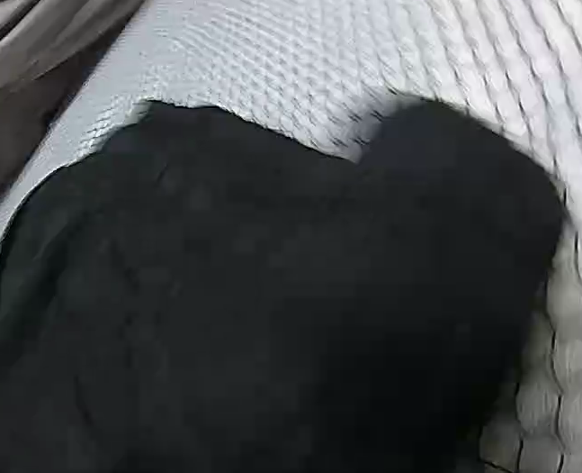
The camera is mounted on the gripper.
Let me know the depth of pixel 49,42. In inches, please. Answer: The depth is 21.7 inches.
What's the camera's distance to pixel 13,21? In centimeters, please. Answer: I'd estimate 51.9 centimeters.
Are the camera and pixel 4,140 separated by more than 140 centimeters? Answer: No
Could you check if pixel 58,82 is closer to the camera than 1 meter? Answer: Yes
